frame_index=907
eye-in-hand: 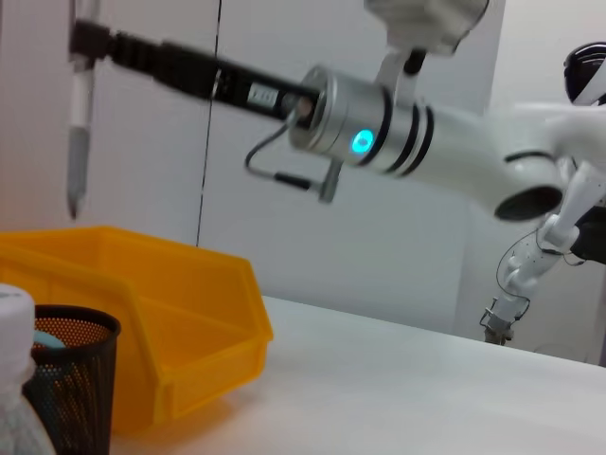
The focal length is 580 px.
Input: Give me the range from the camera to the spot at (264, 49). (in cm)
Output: The spot at (264, 49) sits about 84.2 cm away.
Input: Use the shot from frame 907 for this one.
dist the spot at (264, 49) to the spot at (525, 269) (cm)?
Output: roughly 136.9 cm
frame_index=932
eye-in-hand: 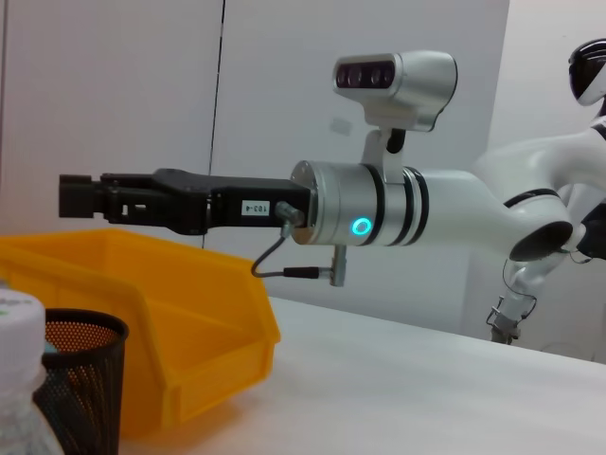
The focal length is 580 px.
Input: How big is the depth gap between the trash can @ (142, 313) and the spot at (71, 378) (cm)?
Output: My estimate is 7.9 cm.
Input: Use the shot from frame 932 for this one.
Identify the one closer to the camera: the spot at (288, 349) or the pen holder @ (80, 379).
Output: I'd say the pen holder @ (80, 379).
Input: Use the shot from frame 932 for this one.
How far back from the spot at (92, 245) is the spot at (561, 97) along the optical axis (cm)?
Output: 167.6 cm more distance.
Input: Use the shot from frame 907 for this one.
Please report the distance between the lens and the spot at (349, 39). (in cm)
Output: It's about 81.3 cm away.
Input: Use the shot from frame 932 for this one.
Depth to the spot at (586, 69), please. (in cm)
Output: It's 192.2 cm away.
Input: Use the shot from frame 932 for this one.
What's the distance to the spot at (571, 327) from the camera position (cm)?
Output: 224.5 cm or so.
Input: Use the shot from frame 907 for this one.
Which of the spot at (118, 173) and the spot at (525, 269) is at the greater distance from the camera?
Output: That would be the spot at (525, 269).
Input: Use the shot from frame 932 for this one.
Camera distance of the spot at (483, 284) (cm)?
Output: 230.5 cm from the camera.
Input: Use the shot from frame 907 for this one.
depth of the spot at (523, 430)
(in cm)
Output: It's about 51.8 cm away.
